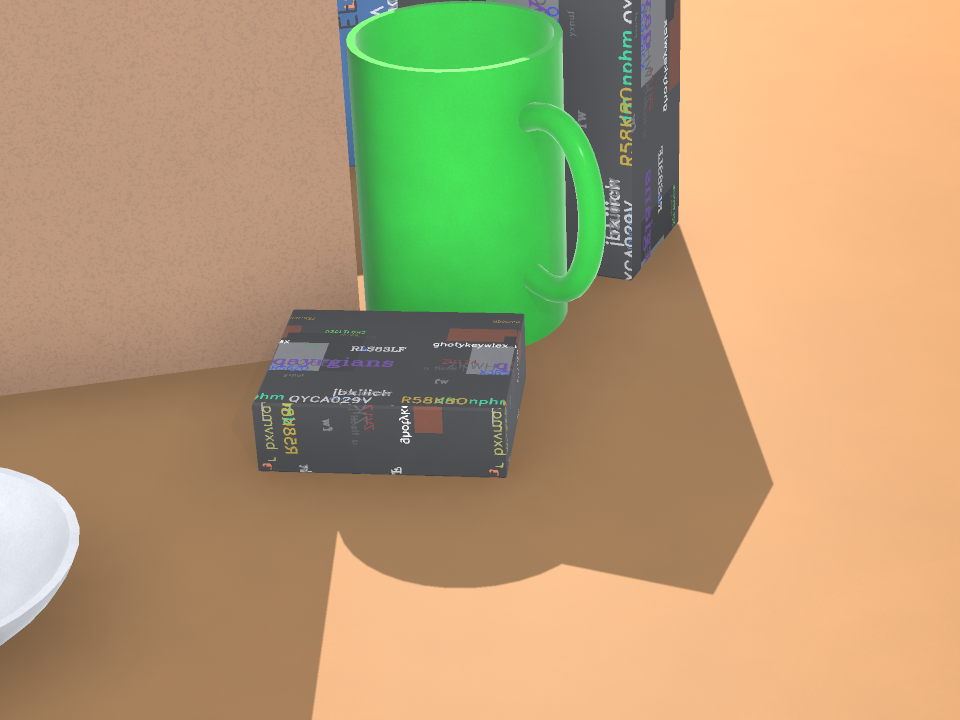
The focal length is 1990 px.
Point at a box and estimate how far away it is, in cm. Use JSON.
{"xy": [392, 393], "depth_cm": 67.5}
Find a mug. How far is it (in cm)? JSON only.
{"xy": [470, 164], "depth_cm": 71.8}
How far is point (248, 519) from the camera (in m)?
0.659
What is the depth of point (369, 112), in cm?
72.4
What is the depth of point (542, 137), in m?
0.728
